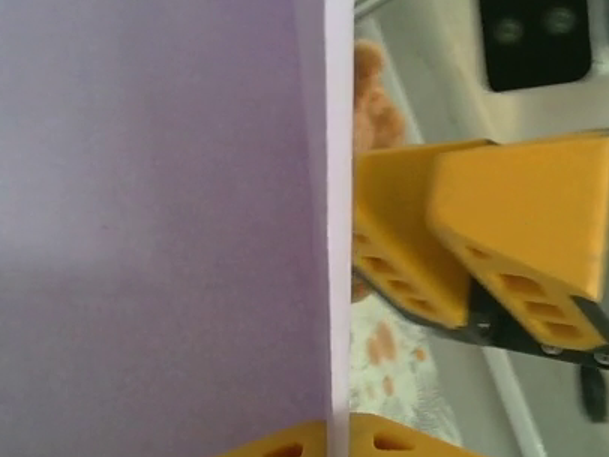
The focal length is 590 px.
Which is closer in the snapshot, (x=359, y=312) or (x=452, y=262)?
(x=452, y=262)

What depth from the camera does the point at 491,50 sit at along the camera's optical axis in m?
0.197

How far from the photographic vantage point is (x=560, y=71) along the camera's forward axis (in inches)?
7.31

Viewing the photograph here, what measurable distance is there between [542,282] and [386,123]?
1.780 ft

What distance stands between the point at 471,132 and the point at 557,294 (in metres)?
0.766

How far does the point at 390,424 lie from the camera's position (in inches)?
3.36

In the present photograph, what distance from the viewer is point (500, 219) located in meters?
0.120

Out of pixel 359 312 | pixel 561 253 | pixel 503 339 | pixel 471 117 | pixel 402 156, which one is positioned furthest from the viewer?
pixel 471 117

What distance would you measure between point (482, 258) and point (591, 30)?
0.322 feet

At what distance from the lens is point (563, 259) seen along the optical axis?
11.7 cm

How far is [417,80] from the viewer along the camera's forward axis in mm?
895

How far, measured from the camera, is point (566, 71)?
0.604 feet

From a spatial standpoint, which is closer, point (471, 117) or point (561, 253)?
point (561, 253)

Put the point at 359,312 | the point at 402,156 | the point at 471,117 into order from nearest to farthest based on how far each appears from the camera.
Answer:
the point at 402,156, the point at 359,312, the point at 471,117

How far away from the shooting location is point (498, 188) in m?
0.121

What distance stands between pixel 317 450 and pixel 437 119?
84.4 centimetres

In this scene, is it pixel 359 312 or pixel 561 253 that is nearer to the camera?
pixel 561 253

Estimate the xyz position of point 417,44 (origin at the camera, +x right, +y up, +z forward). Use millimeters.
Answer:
(174, 283, 896)

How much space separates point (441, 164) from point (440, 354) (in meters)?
0.689

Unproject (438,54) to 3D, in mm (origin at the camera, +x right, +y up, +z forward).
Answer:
(203, 262, 880)

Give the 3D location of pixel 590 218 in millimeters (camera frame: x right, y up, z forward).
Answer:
(58, 2, 117)

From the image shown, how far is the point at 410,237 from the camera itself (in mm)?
155

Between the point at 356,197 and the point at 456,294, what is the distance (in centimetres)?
5.0
